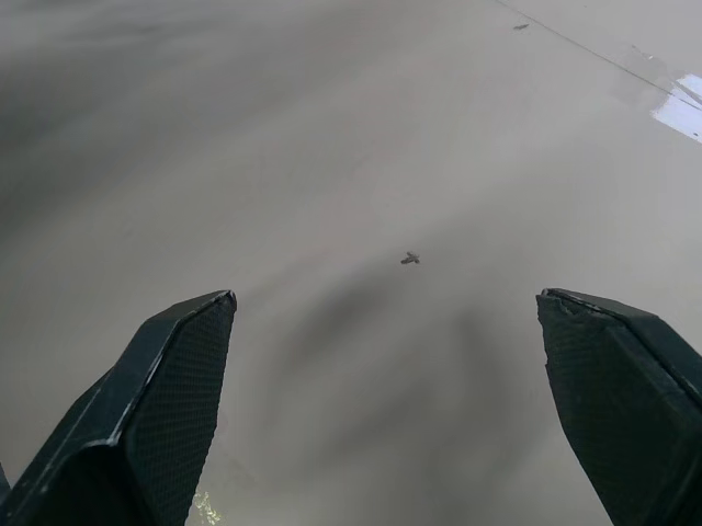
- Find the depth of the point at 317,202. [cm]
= 18.1
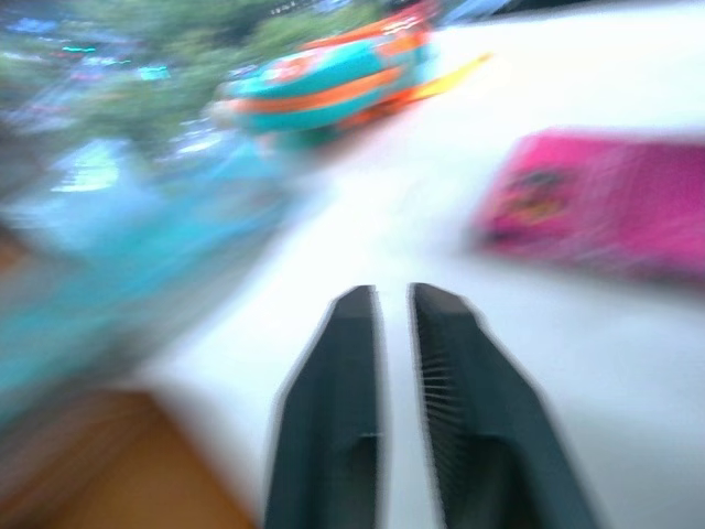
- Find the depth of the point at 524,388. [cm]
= 6.7
